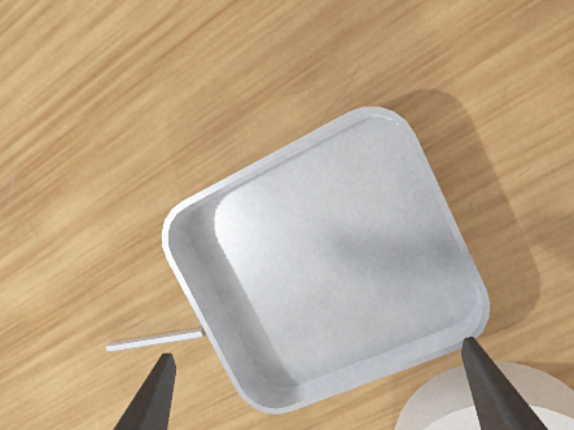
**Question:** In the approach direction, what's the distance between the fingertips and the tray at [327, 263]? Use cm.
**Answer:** 11.3

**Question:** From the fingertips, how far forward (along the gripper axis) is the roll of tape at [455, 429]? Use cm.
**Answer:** 3.0

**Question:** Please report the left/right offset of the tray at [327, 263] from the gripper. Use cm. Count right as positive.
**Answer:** 1.0

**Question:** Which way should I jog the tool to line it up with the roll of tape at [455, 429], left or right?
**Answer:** right

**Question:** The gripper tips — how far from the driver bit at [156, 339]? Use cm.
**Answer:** 18.0

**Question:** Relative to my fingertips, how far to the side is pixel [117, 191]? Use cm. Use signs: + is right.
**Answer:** -11.3

